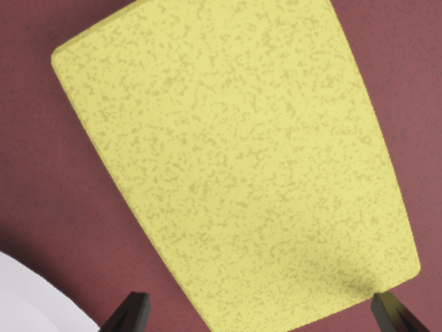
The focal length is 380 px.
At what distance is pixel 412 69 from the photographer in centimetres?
11.6

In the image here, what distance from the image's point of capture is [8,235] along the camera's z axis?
143 millimetres

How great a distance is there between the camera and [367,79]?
11.8 centimetres

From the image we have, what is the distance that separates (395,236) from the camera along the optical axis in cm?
10.9

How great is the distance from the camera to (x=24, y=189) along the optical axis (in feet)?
0.444

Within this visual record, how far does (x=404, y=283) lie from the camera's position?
0.475 ft

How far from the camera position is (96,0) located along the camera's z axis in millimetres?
112

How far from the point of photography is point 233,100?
9.7 centimetres

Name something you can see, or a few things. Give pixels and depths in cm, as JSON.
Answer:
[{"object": "sponge", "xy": [246, 142], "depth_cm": 10.1}]
